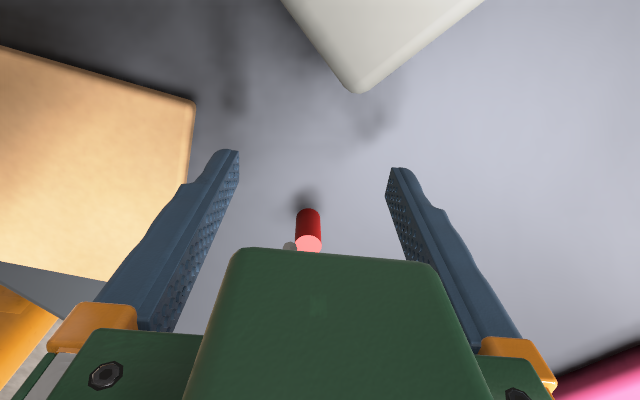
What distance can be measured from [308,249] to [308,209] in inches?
1.19

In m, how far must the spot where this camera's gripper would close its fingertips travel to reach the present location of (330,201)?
0.055

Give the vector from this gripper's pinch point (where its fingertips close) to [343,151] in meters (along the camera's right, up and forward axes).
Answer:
(0.017, 0.016, 0.036)

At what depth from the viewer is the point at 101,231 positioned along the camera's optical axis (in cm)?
21.3

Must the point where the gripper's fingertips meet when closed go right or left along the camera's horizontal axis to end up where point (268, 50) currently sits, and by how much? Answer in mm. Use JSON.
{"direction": "left", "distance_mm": 24}

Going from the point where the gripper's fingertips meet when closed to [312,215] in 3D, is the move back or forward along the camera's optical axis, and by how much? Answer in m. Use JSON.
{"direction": "forward", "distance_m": 0.048}

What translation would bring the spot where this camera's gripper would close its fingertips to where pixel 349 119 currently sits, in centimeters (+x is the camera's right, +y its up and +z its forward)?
(2.0, 3.3, 2.6)

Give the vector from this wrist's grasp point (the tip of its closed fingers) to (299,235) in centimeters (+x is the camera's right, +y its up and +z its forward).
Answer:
(-0.9, -3.3, 3.1)

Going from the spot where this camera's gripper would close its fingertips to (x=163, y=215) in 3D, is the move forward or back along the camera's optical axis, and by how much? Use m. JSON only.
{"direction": "back", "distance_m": 0.060}

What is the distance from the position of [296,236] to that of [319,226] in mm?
18

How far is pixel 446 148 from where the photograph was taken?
20.5 centimetres

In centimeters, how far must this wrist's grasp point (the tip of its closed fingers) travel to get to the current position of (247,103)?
5.9

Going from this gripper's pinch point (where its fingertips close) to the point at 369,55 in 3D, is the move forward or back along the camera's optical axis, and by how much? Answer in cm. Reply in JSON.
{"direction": "back", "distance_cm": 3.2}

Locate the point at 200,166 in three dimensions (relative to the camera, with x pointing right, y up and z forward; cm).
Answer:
(-7.2, 2.0, 20.6)

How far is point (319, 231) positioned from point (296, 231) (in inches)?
0.55

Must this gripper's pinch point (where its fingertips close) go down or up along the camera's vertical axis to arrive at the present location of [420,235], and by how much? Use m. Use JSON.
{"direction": "down", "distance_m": 0.025}

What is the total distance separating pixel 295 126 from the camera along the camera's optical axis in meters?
0.195

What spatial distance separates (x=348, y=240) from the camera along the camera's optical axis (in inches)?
9.31

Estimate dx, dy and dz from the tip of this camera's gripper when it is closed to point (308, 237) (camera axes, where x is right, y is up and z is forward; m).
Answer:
(-0.004, -0.034, 0.029)

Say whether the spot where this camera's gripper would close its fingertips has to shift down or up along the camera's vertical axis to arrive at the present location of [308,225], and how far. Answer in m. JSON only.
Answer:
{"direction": "down", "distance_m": 0.028}
